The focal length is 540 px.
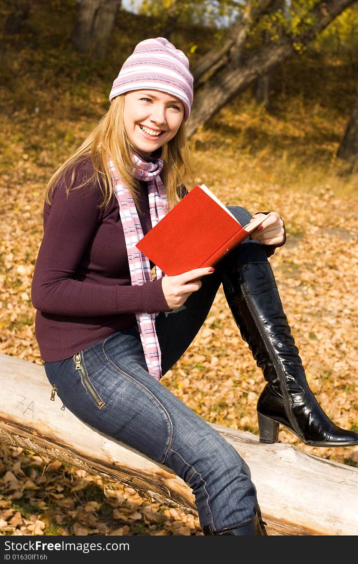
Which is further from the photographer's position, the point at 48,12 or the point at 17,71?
the point at 48,12

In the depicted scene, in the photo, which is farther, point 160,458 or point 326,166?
point 326,166

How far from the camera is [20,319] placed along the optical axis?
5.54 m

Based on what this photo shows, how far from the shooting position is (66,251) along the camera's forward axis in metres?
2.36

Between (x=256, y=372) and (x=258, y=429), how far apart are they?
2.57 feet

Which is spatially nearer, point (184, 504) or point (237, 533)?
point (237, 533)

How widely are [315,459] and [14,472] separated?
2277 mm

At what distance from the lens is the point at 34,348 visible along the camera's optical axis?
16.9 ft

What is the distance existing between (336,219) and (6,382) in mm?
6797

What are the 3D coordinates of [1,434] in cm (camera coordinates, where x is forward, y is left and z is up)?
(293, 96, -82)

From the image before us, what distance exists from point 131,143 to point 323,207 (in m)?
7.01

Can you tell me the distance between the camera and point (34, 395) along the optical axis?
283 centimetres

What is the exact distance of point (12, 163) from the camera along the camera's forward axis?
30.8ft

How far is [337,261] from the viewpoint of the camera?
7.30 meters

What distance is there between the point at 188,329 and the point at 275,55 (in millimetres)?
10138

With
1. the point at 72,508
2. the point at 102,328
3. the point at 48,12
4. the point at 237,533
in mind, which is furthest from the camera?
the point at 48,12

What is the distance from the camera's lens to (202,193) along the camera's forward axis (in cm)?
230

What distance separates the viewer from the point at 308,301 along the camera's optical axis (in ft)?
20.6

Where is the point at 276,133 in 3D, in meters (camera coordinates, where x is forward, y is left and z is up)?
(14.90, -2.68, 4.07)

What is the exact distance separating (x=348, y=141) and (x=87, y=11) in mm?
8348

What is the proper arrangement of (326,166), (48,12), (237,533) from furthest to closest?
(48,12)
(326,166)
(237,533)

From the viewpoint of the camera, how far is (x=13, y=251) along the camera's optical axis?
669 cm

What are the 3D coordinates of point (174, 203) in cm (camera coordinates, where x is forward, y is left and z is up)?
(291, 3, 42)
